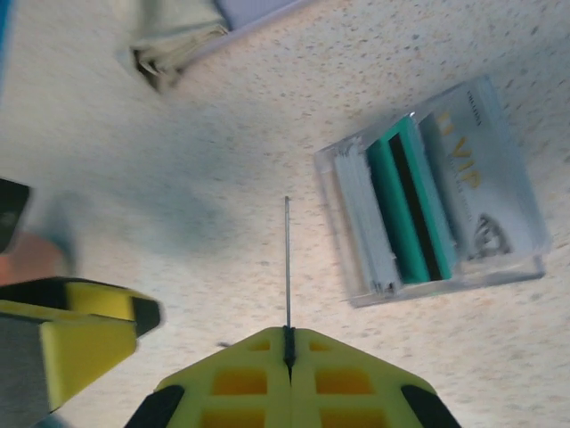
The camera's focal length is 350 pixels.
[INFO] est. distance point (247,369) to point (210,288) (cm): 25.8
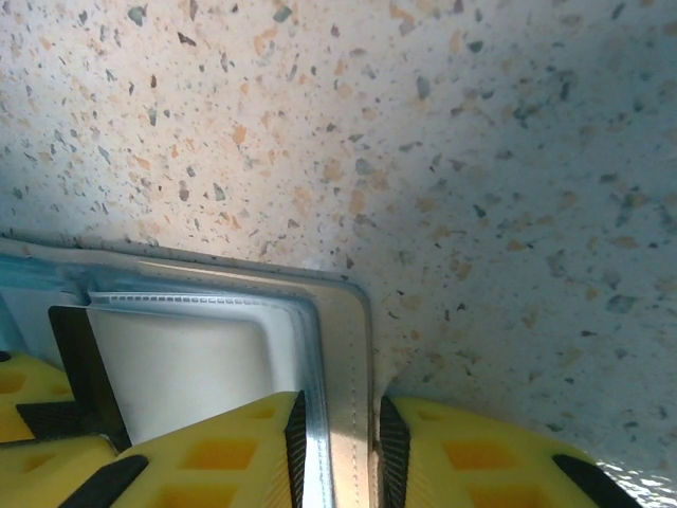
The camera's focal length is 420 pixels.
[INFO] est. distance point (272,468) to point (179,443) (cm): 1.8
